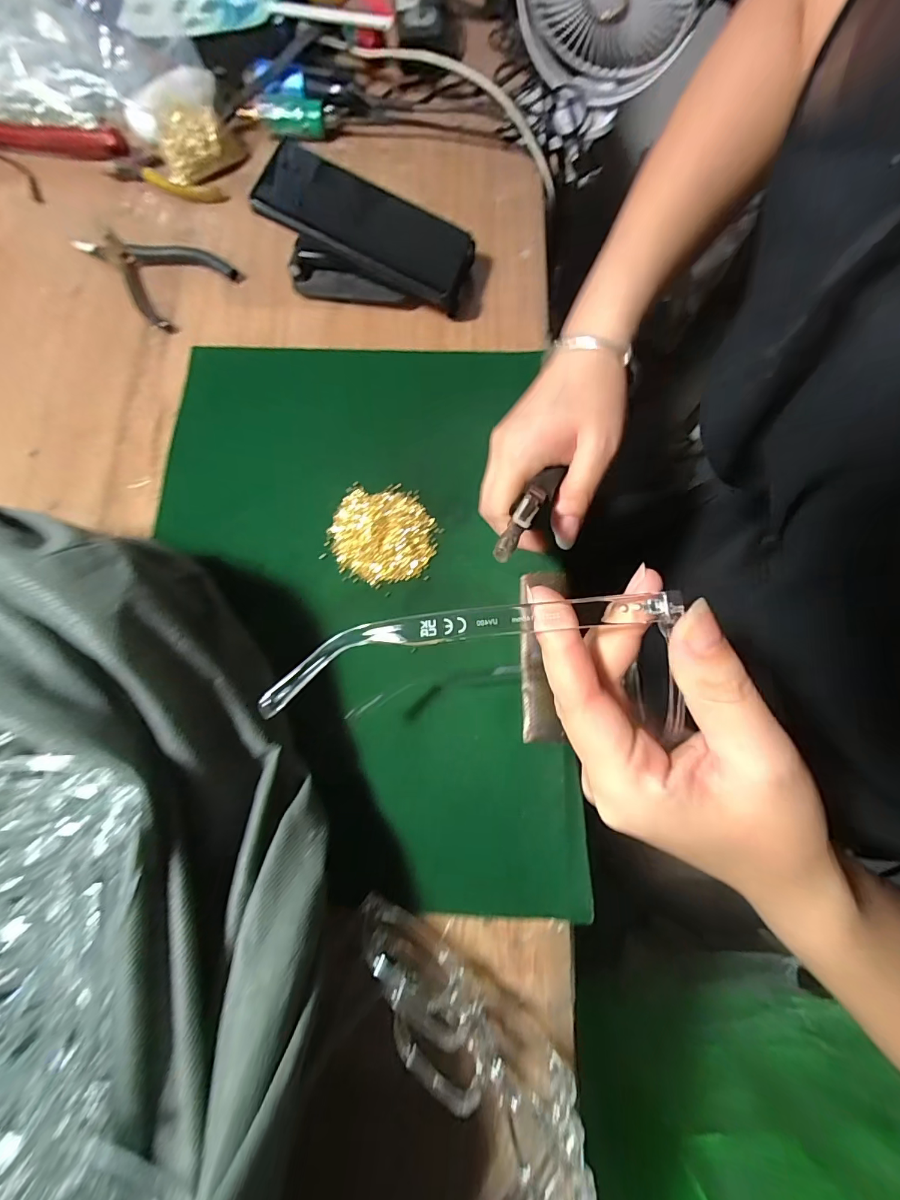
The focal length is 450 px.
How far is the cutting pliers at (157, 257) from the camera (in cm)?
41.1
